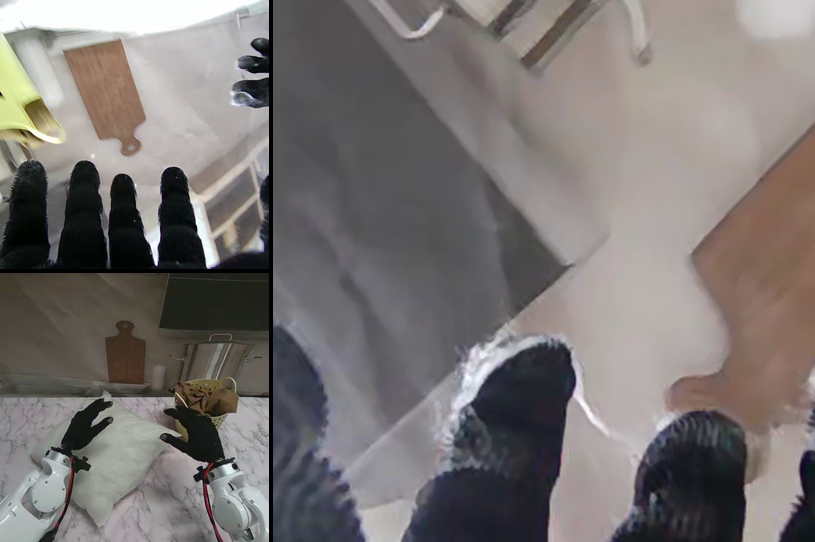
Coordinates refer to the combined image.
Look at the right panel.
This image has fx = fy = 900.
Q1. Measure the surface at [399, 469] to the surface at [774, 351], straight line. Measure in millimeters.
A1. Roughly 262 mm in a straight line.

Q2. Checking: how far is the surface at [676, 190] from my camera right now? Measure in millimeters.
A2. That's 508 mm.

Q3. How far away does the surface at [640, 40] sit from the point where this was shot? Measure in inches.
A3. That's 20.8 in.

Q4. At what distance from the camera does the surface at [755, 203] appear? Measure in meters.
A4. It's roughly 0.481 m from the lens.

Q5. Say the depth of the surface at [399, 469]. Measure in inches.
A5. The surface at [399, 469] sits about 23.4 in away.

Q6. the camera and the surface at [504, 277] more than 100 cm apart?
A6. no

